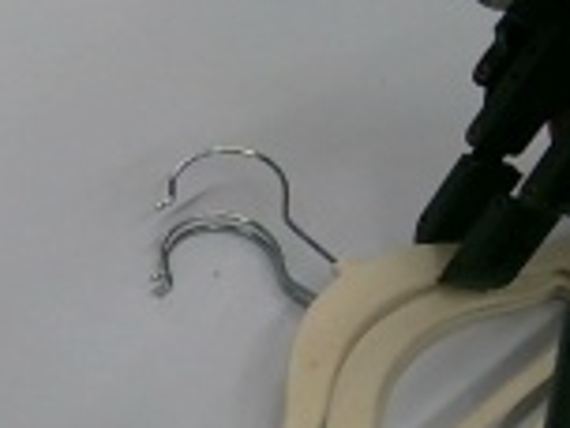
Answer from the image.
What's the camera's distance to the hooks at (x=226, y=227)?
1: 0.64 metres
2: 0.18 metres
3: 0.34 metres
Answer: 3
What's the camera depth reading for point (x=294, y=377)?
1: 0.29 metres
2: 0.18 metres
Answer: 1
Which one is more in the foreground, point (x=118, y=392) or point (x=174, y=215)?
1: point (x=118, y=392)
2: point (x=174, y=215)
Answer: 1
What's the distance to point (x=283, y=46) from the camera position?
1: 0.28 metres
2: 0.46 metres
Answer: 2
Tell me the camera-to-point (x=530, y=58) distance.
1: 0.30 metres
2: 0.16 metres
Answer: 1
